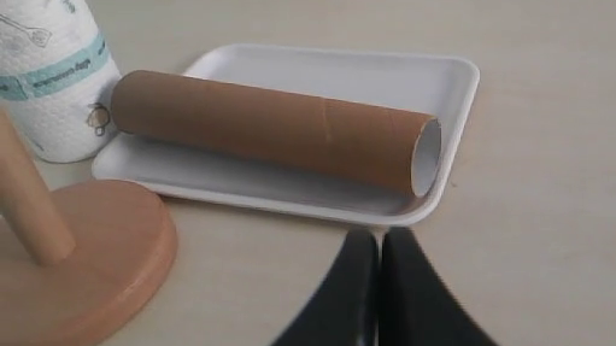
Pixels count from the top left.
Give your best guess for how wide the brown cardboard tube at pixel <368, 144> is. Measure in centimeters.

4.7 centimeters

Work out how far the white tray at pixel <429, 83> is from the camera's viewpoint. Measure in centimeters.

It's about 49.5 centimeters away.

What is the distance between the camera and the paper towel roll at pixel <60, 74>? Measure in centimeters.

Roughly 43.9 centimeters from the viewpoint.

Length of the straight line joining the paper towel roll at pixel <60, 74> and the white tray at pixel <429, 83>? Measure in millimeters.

It comes to 281 millimeters.

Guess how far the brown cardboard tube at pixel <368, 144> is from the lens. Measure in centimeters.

Estimated at 35.9 centimeters.

